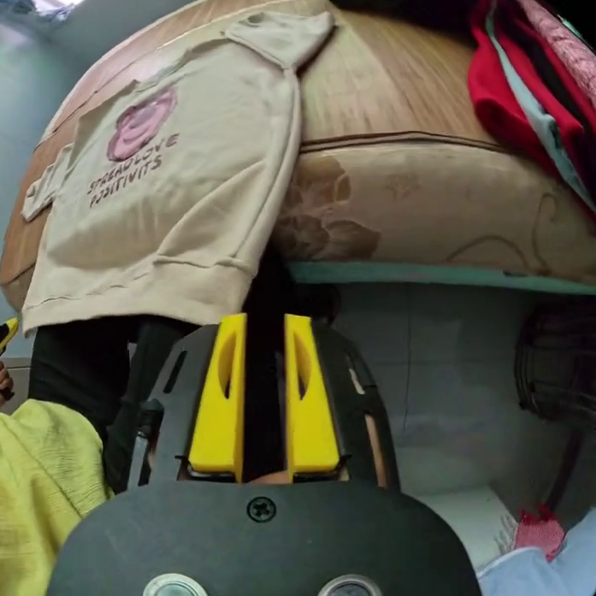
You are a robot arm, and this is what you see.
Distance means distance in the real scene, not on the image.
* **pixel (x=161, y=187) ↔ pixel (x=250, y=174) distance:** 140 millimetres
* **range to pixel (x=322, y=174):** 233 millimetres
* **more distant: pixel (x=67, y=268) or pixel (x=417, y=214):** pixel (x=67, y=268)
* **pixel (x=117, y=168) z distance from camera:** 316 millimetres
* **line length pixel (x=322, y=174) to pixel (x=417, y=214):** 111 millimetres
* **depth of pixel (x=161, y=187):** 275 millimetres
